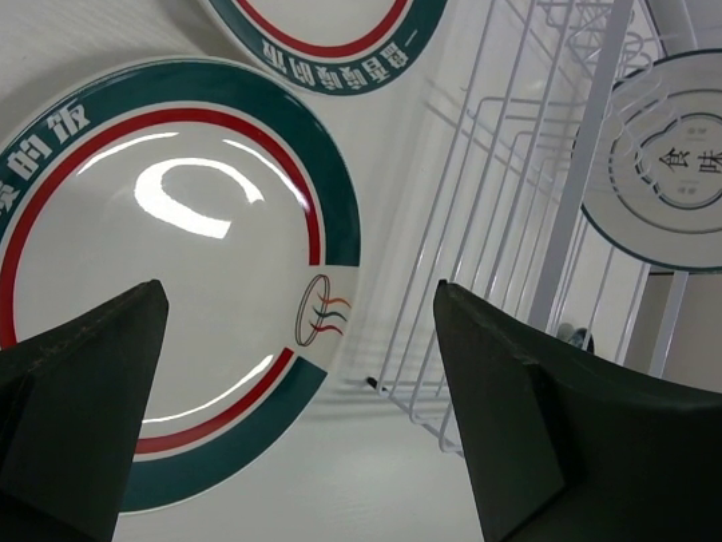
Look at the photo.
the dish rack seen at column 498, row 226 sideways distance from gripper (cm) = 16.1 right
the larger plate seen at column 183, row 173 left or right of hand = left
side shift to align with the white plate seen at column 665, row 197 (cm) = 30.8 right
the white plate seen at column 665, row 197 z-depth (cm) = 45.2
